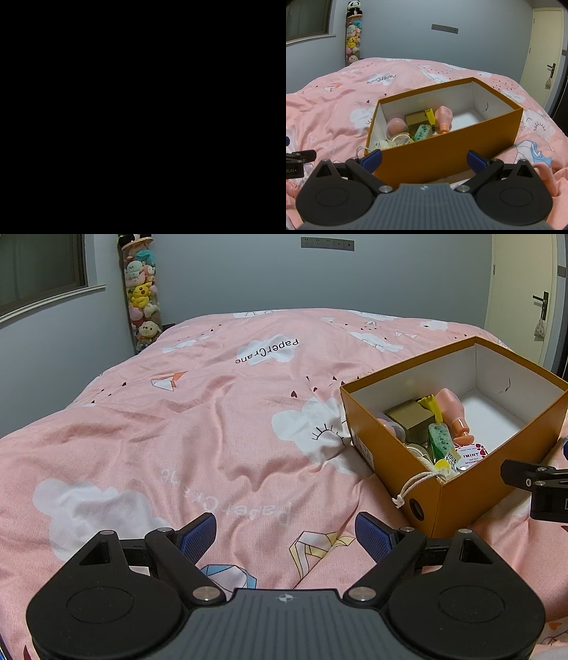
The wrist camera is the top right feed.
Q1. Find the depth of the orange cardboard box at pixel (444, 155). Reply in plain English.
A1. Estimated at 21.9 cm.

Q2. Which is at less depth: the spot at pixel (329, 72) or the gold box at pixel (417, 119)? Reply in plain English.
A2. That would be the gold box at pixel (417, 119).

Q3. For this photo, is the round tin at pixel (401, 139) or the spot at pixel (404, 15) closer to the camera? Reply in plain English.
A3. The round tin at pixel (401, 139) is the nearer one.

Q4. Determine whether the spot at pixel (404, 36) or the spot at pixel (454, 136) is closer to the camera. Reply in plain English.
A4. It's the spot at pixel (454, 136).

